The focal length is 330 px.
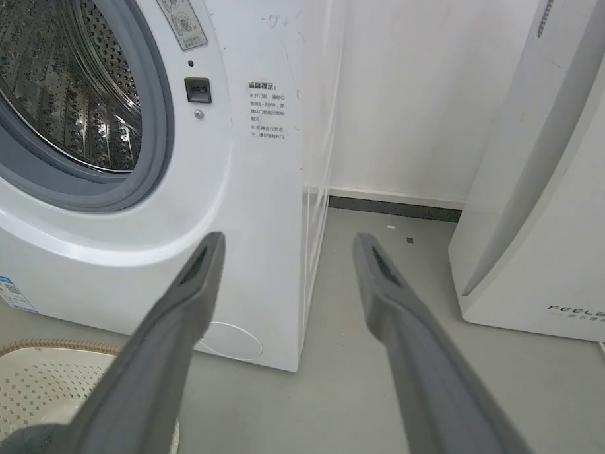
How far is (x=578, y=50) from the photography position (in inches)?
14.72

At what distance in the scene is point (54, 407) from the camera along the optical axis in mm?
505

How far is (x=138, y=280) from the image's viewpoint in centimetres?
46.4

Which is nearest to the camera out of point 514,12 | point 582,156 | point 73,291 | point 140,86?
point 140,86

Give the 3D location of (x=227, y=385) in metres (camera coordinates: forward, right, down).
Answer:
(0.561, -0.131, 0.279)

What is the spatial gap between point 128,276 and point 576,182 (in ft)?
2.043

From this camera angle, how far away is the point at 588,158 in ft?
1.320

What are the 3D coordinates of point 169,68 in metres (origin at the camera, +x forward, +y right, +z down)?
(0.281, -0.120, -0.143)

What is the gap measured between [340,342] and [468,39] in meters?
0.652

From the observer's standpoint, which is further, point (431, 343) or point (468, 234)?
point (468, 234)

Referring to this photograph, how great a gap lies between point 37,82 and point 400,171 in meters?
0.830

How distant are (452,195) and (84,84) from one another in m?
0.922

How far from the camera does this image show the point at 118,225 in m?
0.428

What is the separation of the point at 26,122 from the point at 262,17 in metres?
0.454

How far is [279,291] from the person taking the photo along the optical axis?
420 millimetres

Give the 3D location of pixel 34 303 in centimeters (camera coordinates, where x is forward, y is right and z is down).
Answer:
(59.0, -52.2, 14.9)

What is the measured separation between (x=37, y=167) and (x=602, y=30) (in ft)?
2.380

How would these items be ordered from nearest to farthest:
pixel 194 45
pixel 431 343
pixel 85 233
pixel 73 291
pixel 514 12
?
pixel 431 343 < pixel 194 45 < pixel 85 233 < pixel 73 291 < pixel 514 12

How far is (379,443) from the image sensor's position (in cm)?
50.8

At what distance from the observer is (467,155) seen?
2.617 feet

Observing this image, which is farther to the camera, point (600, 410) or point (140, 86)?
point (600, 410)

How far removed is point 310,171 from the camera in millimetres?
358
